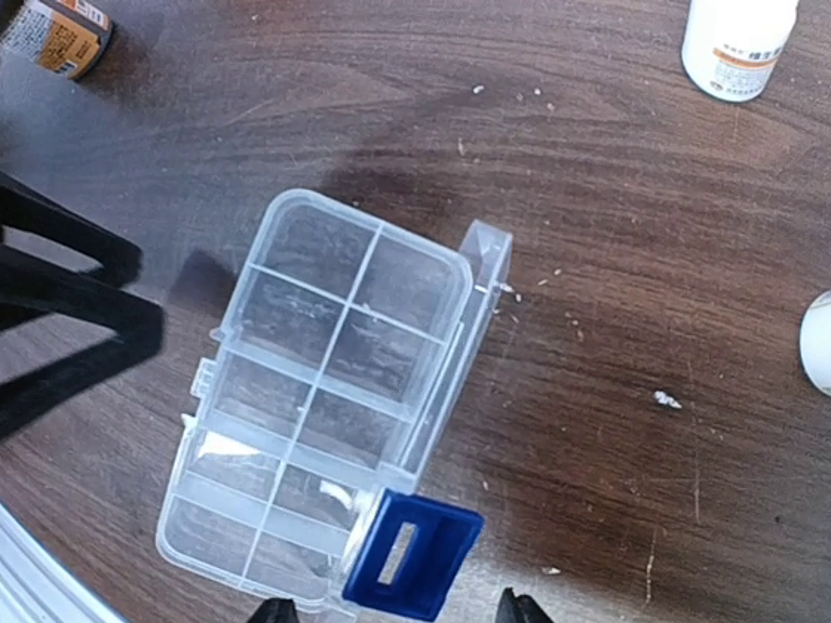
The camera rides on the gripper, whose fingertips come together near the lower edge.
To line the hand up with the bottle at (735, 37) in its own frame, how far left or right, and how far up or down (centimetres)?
Move the gripper 9.8 cm right and 12.9 cm up.
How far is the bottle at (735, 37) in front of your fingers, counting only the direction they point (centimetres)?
Estimated 6.6 cm.
